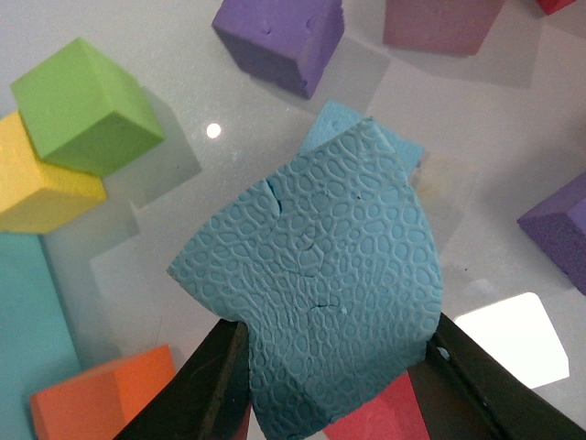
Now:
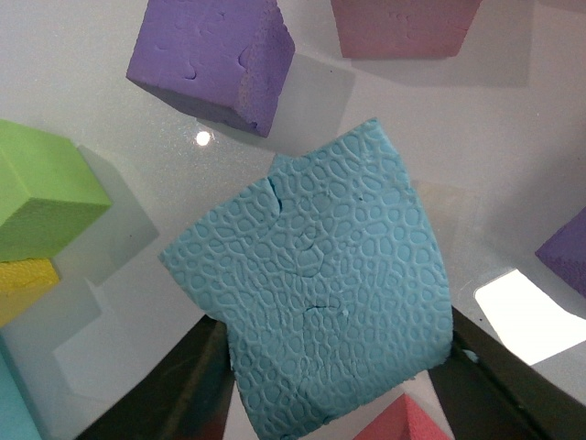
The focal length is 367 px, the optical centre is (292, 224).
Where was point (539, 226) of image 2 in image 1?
[523, 201]
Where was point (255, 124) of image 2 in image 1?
[305, 82]
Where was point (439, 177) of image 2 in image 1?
[448, 151]
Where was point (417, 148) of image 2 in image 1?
[433, 126]
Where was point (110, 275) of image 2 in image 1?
[152, 200]
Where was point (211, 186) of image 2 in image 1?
[254, 135]
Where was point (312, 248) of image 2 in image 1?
moved
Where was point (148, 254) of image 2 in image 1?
[190, 185]
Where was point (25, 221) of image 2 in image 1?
[101, 132]
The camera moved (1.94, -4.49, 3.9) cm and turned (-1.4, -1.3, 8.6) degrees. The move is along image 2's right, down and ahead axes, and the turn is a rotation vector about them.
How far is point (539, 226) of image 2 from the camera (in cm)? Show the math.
Match in image 1: (523, 201)
Lens distortion: small
With the camera's turn undone = (523, 201) rotated by (1.4, 1.3, -8.6) degrees = (529, 156)
Shift in y = 156 - 226 = -70 px
Pixels from centre = 156 - 224 = -68 px
Depth = (focal length · move down - pixels from centre · move ahead) / shift = (367 · (-4.49) - (-68) · 3.9) / (-70) = (-1647.83 - (-265.2)) / (-70) = -1382.63 / (-70) = 19.8 cm
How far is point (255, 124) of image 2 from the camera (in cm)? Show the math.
Match in image 1: (305, 82)
Lens distortion: small
With the camera's turn undone = (305, 82) rotated by (1.4, 1.3, -8.6) degrees = (291, 71)
Shift in y = 71 - 124 = -53 px
Pixels from centre = 71 - 224 = -153 px
Depth = (focal length · move down - pixels from centre · move ahead) / shift = (367 · (-4.49) - (-153) · 3.9) / (-53) = (-1647.83 - (-596.7)) / (-53) = -1051.13 / (-53) = 19.8 cm
